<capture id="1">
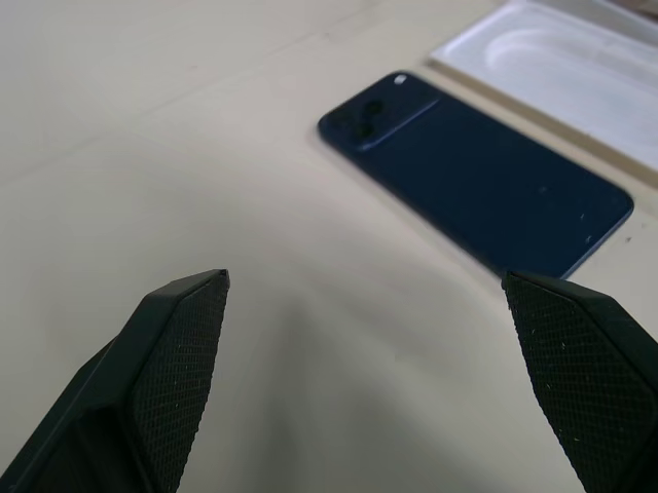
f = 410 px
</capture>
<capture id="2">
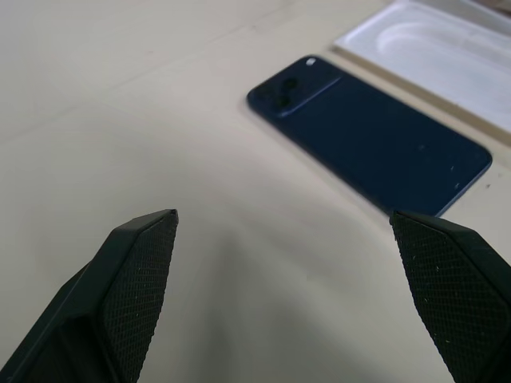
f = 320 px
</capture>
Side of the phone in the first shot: right.
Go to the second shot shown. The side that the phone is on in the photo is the right.
